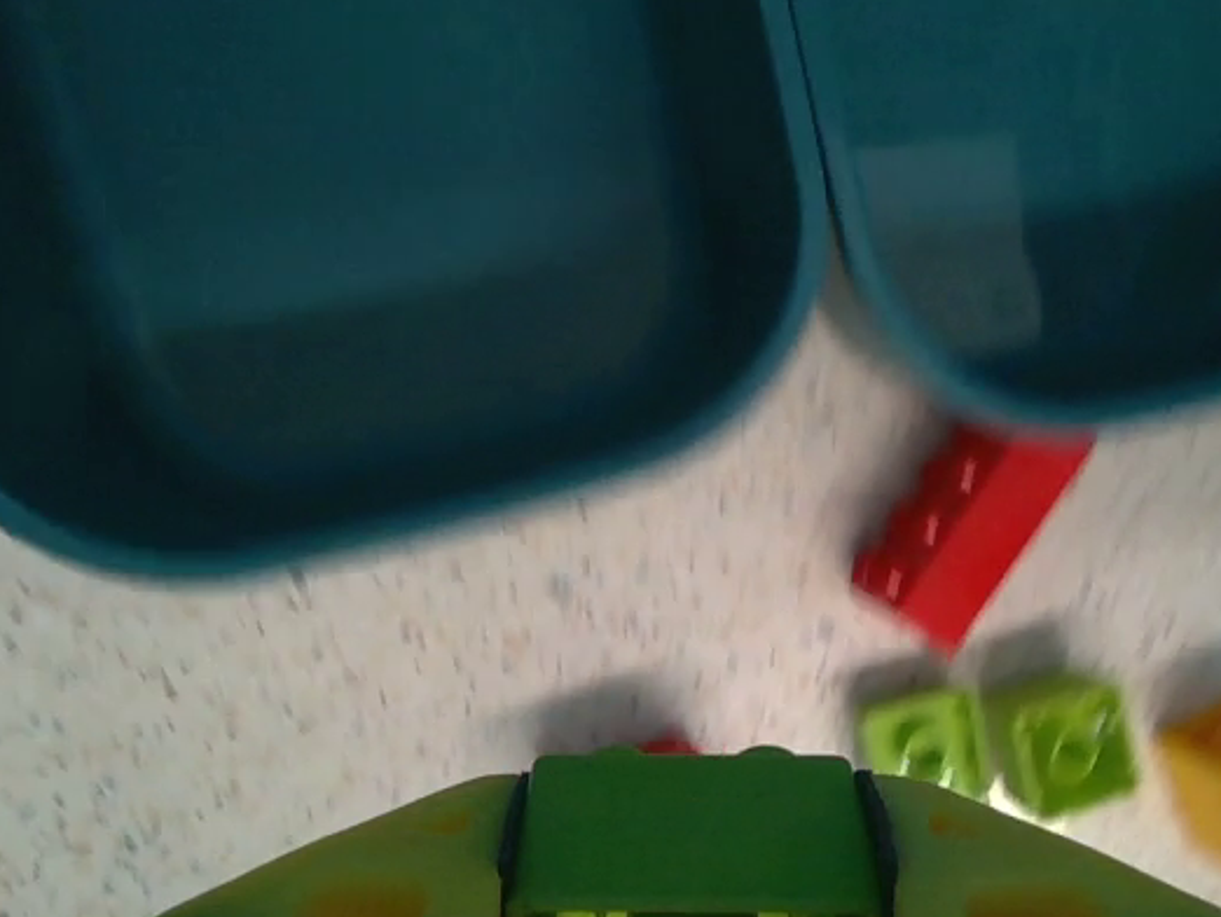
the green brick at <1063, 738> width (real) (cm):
3.5
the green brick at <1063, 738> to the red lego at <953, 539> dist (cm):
6.7
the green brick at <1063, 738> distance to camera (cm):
23.7
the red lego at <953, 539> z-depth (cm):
21.7
